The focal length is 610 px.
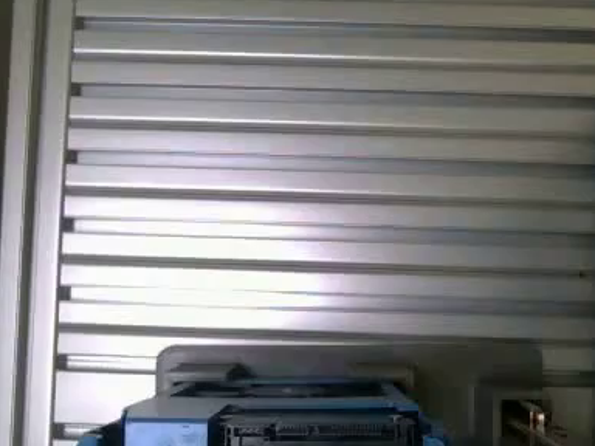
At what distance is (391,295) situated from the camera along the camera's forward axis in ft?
1.119

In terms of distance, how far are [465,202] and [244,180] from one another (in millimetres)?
127

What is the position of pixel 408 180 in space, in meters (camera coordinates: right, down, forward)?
(0.063, -0.024, 0.349)

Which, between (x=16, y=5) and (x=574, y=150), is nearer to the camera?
(x=574, y=150)

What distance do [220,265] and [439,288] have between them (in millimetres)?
125

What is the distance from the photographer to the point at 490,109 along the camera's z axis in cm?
35.1

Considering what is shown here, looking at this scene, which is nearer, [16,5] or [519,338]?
[519,338]

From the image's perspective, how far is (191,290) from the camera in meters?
0.349

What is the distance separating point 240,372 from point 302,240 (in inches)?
3.20

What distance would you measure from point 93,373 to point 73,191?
107 mm

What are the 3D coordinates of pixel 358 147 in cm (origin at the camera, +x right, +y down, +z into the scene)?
(3.5, -4.2, 35.3)

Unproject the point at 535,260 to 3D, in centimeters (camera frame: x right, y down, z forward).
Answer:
(13.5, 2.2, 33.9)

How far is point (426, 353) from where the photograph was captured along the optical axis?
33.3cm

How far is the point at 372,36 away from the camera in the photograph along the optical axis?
36.0cm

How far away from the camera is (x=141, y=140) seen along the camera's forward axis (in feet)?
1.189

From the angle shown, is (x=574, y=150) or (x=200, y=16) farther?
(x=200, y=16)

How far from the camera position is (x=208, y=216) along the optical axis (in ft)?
1.160

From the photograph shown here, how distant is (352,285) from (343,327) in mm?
24

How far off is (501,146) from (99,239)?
23.7cm

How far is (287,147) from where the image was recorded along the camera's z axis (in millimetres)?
355

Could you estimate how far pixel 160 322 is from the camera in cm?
34.7
